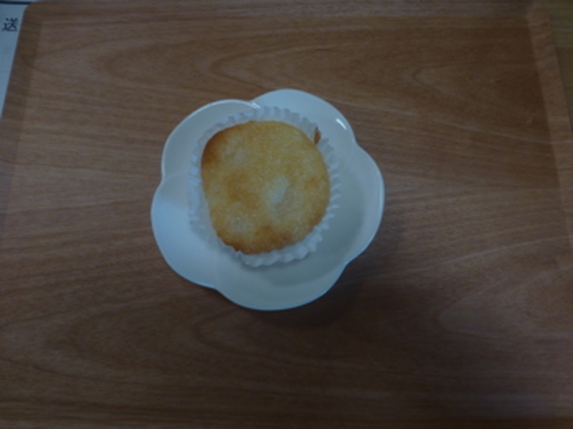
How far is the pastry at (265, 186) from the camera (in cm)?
22.1
